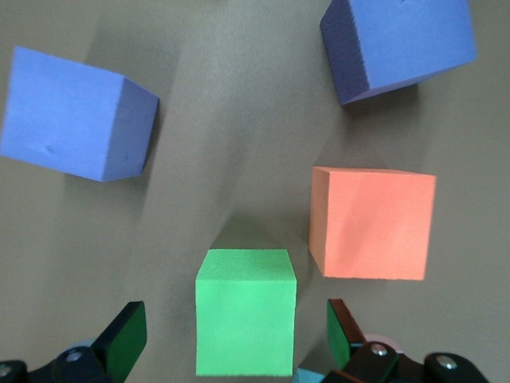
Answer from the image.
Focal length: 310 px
> Which one, the orange block at x=370, y=215 or the light blue block at x=78, y=119, is not the leftmost of the two?
the orange block
> Treating the image as a 2D array with row 0 at the bottom, is the orange block at x=370, y=215 in a higher-numbered row than the green block at x=247, y=287?
yes
> Starting your eye at the orange block at x=370, y=215 in the image and moving it to the light blue block at x=78, y=119, does your gaze move left or right?
left
